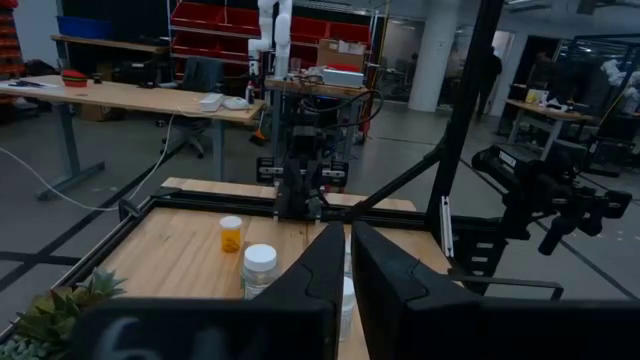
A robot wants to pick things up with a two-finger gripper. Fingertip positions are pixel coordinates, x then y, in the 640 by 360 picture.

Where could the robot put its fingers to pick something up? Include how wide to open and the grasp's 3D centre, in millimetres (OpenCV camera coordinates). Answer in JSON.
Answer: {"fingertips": [[236, 270], [283, 270]], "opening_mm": 74, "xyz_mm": [-99, 139, 515]}

